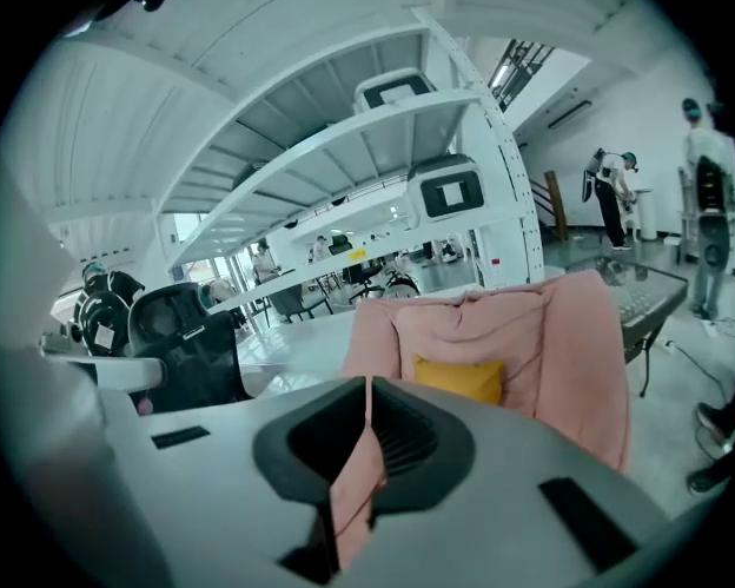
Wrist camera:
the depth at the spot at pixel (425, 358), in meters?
0.411 m from the camera.
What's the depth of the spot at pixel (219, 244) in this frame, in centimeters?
About 104.5 cm.
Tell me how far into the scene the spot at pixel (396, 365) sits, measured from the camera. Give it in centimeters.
Depth: 46.7 cm.
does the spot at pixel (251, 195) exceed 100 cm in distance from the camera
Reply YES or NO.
NO
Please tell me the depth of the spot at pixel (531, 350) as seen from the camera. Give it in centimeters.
The camera is 26.9 cm from the spot at pixel (531, 350).
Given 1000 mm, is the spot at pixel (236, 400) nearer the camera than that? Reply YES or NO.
YES
